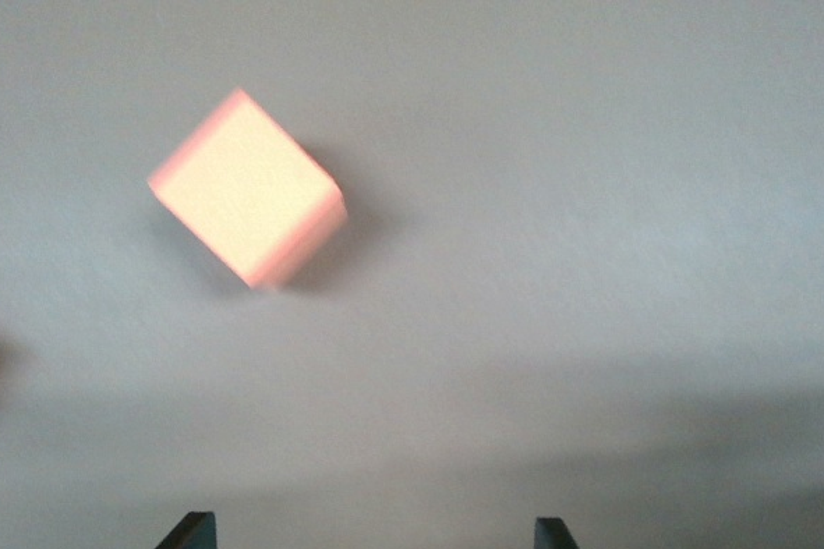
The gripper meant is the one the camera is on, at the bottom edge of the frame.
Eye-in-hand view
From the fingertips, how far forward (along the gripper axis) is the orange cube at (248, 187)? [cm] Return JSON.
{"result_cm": 8.6}
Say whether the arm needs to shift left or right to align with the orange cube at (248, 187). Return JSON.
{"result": "left"}
